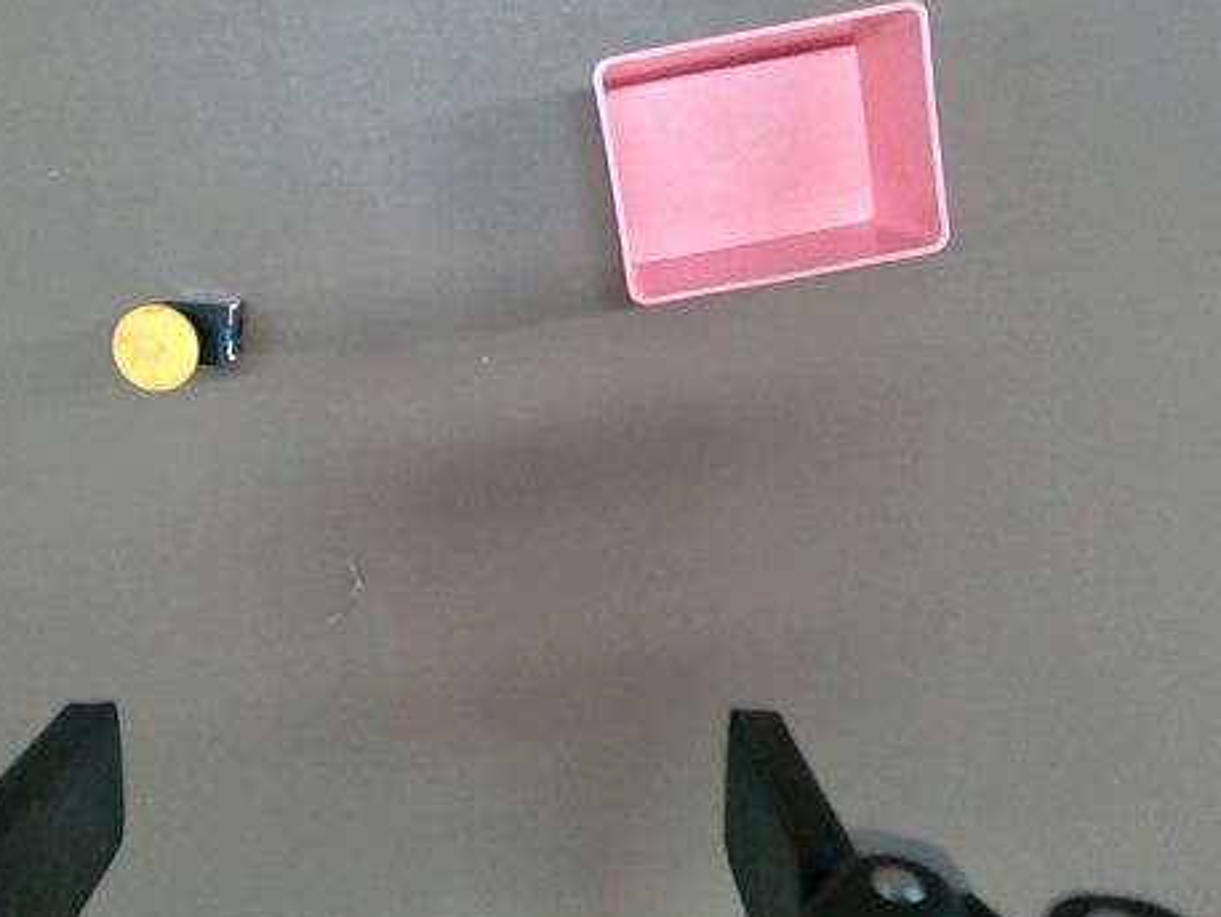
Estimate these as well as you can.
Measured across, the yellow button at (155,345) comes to 3.8 cm.
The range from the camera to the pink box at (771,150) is 51.2 cm.
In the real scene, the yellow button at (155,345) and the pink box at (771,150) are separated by 30.8 cm, point to point.
